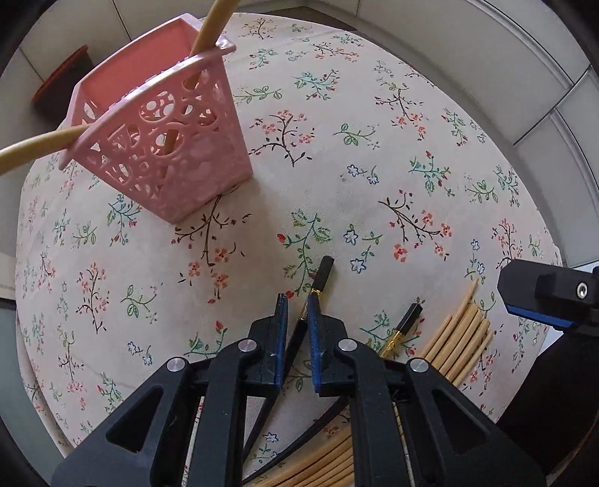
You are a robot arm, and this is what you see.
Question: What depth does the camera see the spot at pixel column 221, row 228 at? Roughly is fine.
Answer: 6 inches.

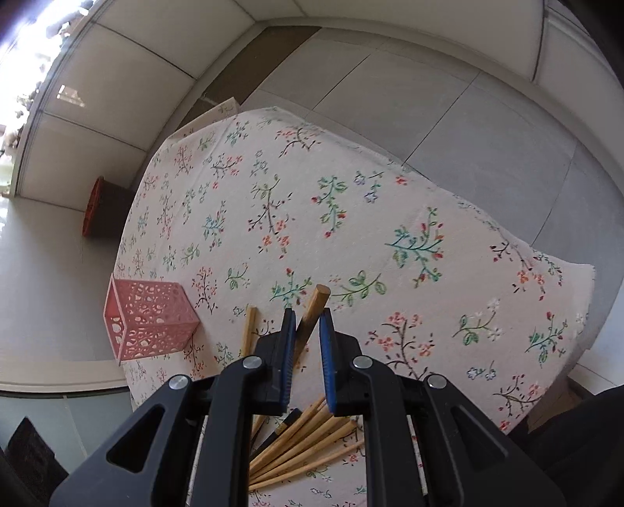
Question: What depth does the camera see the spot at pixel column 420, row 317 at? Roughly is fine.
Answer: 6 inches.

